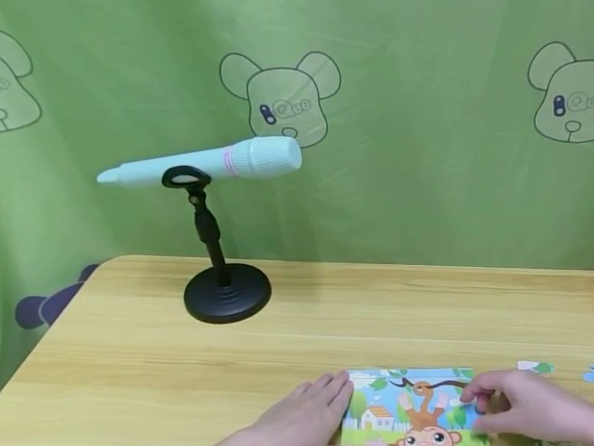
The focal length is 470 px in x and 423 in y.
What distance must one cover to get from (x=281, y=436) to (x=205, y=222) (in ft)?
0.95

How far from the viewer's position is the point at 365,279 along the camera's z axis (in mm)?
638

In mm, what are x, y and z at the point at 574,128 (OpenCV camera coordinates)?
(309, -119, 492)

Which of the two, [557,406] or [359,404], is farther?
[359,404]

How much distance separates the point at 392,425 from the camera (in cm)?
45.4

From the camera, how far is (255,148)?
0.47 meters

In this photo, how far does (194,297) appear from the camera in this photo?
639 mm

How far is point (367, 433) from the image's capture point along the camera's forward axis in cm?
45.1

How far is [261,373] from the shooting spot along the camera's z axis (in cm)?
53.1

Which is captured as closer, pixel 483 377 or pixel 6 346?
pixel 483 377

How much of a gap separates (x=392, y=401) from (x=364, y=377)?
0.04 metres

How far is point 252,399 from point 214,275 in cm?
20.5

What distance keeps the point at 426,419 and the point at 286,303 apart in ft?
0.82

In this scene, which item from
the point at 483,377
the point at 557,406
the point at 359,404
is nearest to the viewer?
the point at 557,406

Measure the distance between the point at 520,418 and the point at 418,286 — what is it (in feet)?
0.88

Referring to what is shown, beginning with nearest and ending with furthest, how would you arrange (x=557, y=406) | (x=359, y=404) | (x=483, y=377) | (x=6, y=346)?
(x=557, y=406) → (x=483, y=377) → (x=359, y=404) → (x=6, y=346)

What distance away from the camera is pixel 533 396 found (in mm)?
365

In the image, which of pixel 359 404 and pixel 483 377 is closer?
pixel 483 377

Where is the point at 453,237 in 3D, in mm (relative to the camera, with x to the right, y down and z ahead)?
(221, 22, 635)

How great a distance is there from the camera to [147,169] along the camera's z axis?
53.1 cm

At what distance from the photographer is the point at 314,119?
53.1cm

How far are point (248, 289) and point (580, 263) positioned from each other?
482mm

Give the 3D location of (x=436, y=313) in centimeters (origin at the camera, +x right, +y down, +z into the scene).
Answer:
(17.7, 12.8, 56.9)
